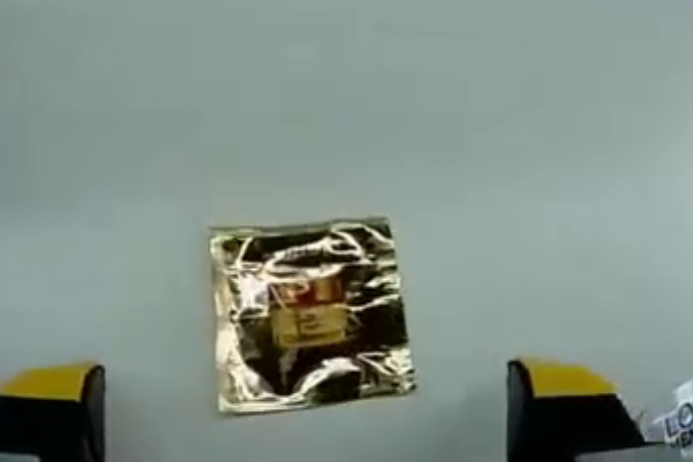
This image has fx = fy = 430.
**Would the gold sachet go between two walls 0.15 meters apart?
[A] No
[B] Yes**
B

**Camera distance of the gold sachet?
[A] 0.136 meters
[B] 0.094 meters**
A

